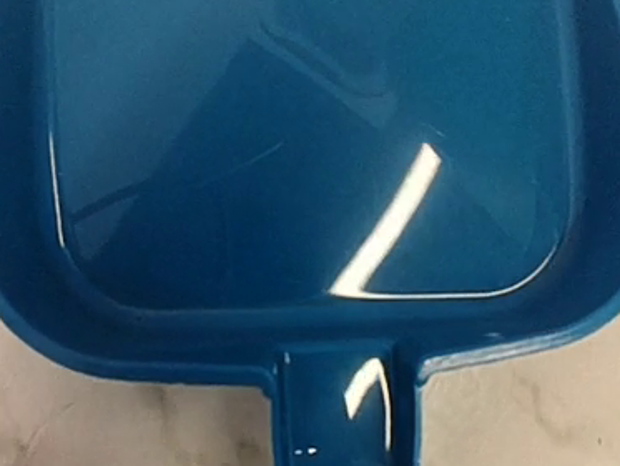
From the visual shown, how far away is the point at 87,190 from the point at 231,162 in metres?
0.028

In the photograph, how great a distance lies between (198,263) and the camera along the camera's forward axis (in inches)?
3.93

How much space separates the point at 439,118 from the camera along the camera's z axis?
0.346 feet

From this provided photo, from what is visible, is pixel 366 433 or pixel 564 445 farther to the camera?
pixel 564 445

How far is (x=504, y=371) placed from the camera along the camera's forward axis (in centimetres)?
11.2

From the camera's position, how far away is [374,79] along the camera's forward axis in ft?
0.349

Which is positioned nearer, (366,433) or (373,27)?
(366,433)

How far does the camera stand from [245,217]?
0.102 m

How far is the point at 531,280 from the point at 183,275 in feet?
0.213

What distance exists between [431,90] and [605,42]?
0.126 ft

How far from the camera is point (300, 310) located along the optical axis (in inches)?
3.88

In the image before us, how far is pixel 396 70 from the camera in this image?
0.107m

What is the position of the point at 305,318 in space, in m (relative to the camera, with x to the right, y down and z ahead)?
(-0.001, 0.015, 0.097)

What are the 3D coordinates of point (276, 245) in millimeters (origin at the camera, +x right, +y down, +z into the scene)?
(-6, 2, 101)

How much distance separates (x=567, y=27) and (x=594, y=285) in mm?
59

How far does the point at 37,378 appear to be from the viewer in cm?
10.6

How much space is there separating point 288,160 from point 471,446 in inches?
2.74

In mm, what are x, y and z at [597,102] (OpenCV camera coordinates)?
(57, -27, 101)

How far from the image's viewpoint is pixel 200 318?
0.098m

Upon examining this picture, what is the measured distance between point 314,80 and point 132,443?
3.19 inches
